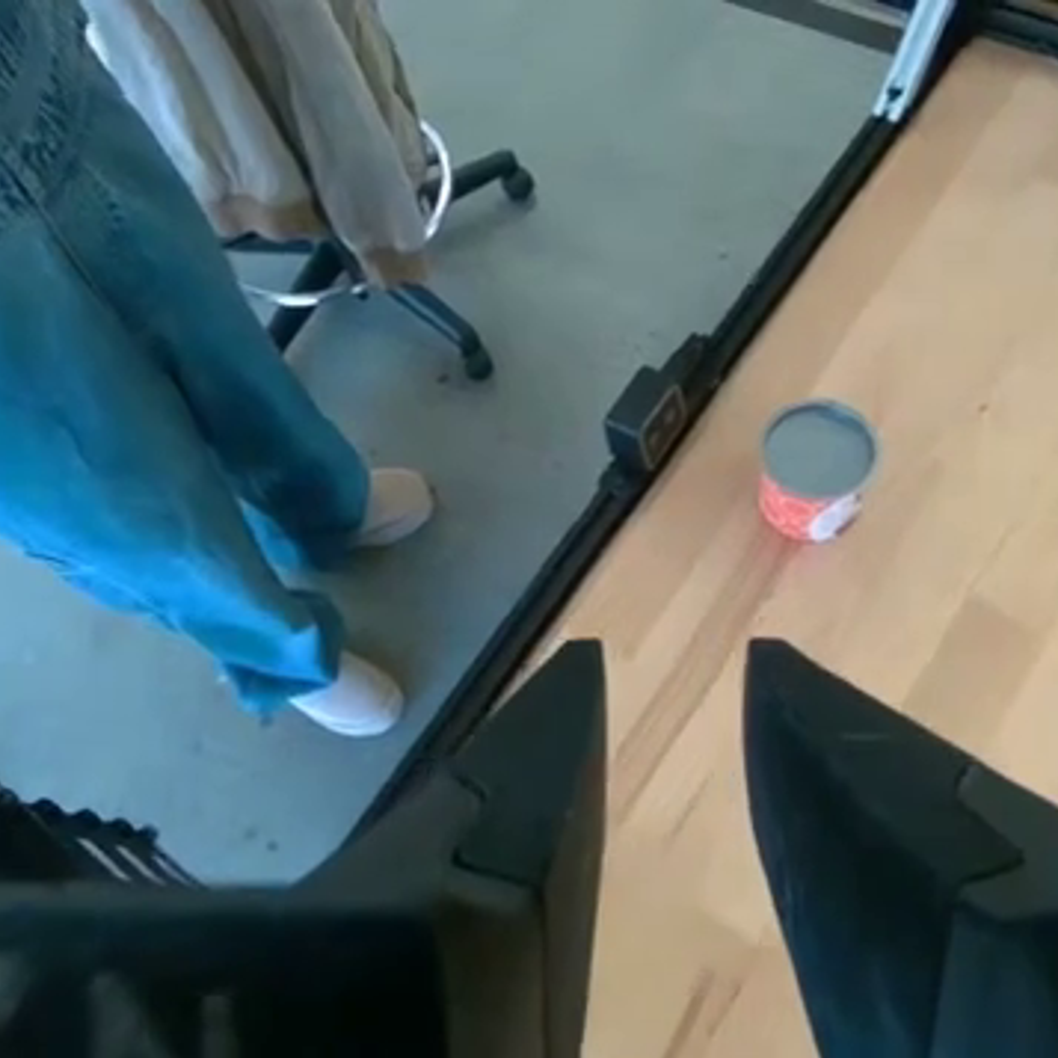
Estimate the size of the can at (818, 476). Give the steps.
True size: about 8.0 cm
Opposite edges: (815, 541), (823, 402)
Apparent size = sqrt((823 - 815)^2 + (541 - 402)^2) = 139 px
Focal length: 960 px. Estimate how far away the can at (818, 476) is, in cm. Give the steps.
Distance = focal length * true size / apparent size = 960 * 8.0 / 139 = 55.3 cm
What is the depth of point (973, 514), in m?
0.56
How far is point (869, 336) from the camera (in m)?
0.62
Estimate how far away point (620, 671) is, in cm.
55.5
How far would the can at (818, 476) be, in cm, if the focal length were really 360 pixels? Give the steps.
Distance = focal length * true size / apparent size = 360 * 8.0 / 139 = 20.7 cm
